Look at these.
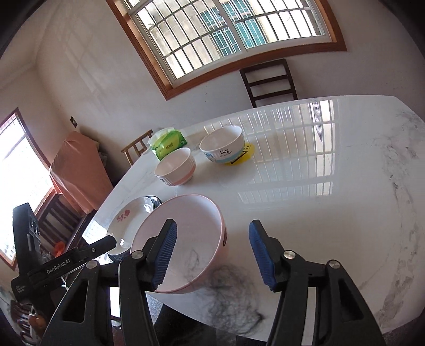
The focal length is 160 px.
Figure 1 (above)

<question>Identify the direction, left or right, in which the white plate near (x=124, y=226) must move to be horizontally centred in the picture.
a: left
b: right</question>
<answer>b</answer>
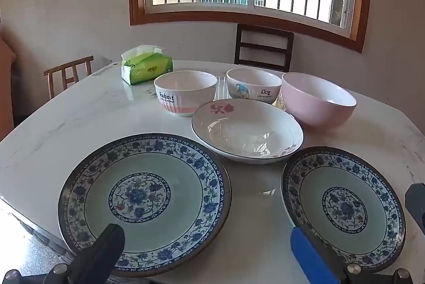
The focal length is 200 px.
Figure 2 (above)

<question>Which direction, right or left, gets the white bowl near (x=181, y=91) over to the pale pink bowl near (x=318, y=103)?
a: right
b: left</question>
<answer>a</answer>
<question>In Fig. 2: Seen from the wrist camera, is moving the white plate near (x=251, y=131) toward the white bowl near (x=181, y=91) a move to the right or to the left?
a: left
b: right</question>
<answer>a</answer>
